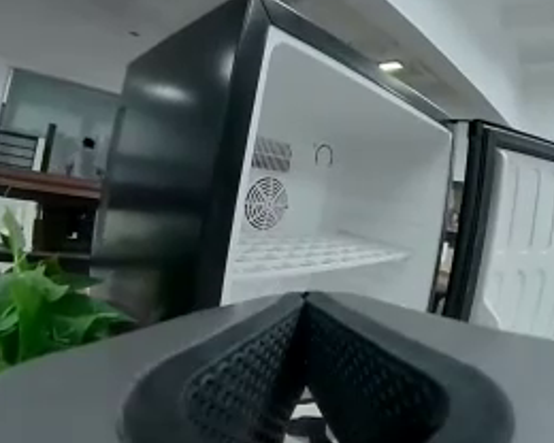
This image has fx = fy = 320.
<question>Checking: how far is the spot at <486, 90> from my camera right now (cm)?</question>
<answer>It's 247.6 cm away.</answer>
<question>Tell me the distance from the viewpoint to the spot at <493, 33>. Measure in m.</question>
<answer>Maybe 2.458 m.</answer>
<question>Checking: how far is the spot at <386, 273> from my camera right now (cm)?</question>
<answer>The camera is 52.2 cm from the spot at <386, 273>.</answer>
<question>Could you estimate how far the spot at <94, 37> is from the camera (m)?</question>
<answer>That's 3.855 m.</answer>
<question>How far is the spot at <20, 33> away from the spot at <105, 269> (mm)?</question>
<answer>Close to 5336 mm.</answer>
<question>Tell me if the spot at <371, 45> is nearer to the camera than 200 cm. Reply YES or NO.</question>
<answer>NO</answer>
